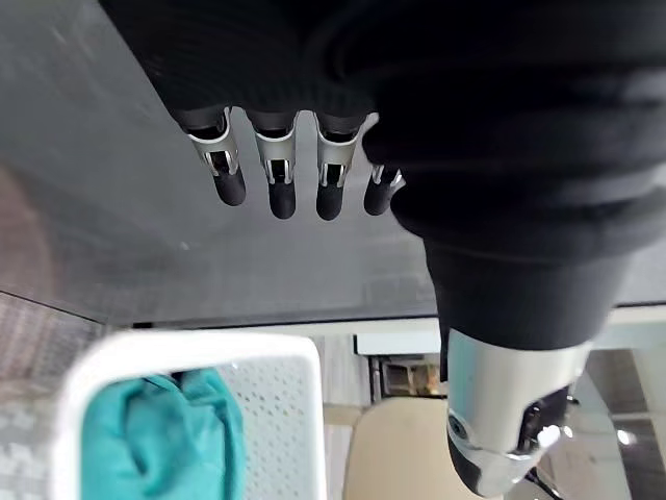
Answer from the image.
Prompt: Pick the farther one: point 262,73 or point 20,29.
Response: point 20,29

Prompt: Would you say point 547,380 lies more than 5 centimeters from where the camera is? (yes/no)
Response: Yes.

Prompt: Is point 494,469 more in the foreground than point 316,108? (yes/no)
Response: No.

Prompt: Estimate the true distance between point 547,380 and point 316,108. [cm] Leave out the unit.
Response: 8

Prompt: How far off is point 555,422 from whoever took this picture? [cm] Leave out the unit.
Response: 8

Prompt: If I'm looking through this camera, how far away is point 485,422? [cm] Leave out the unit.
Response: 9

